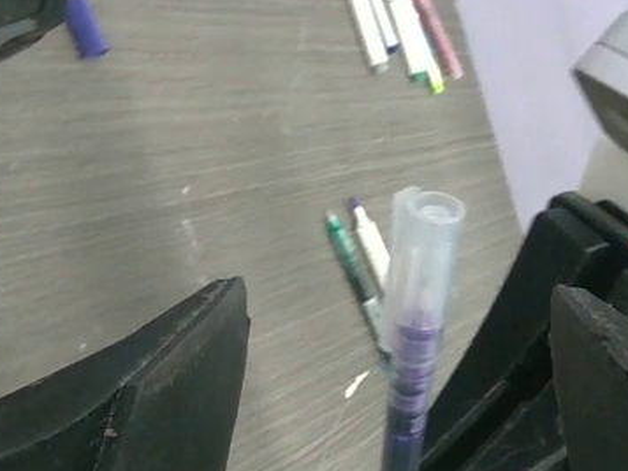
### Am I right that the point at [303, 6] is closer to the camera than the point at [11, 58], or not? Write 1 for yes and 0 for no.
0

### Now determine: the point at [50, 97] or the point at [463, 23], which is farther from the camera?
the point at [463, 23]

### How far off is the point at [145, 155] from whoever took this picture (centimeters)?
40.7 cm

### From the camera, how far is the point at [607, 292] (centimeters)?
20.9 cm

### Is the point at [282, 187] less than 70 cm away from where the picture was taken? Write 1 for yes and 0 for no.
1

